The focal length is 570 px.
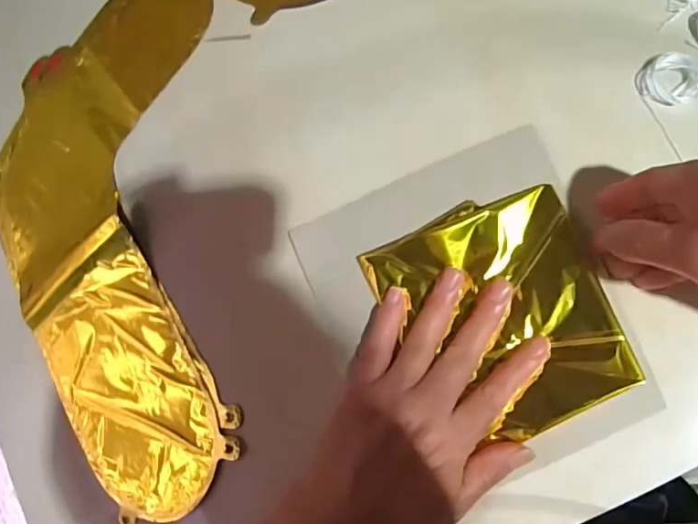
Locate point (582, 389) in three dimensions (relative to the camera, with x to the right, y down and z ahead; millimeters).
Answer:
(167, 91, 372)

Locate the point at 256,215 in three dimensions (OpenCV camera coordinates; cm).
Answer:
(-6.2, -3.2, 37.2)

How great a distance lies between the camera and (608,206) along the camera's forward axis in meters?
0.289

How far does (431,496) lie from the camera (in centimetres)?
27.7

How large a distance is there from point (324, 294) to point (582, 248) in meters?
0.158

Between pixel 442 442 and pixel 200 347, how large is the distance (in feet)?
0.566

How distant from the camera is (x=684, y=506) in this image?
387mm

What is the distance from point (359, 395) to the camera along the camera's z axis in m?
0.308

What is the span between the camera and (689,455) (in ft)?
0.893

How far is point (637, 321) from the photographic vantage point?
0.968ft

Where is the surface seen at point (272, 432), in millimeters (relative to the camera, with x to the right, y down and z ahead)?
(-50, 102, 338)

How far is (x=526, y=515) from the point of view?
0.291m

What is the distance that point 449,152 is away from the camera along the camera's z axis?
346 mm

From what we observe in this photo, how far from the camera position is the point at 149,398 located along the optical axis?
1.188 ft
